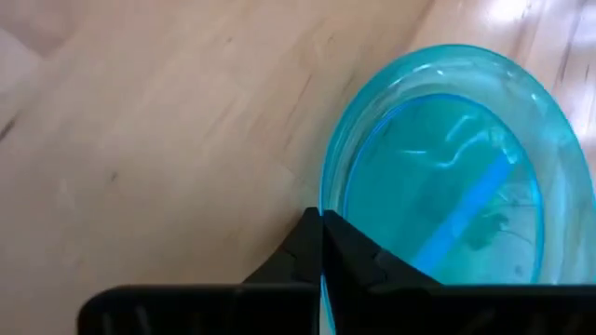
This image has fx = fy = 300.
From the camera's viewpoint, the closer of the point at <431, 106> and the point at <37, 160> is the point at <37, 160>.
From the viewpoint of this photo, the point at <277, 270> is 0.063 m away.
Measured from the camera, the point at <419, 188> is 0.142 m away.
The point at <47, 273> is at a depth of 0.078 m.
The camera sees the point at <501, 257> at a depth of 0.165 m.
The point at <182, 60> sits 0.097 m from the camera.
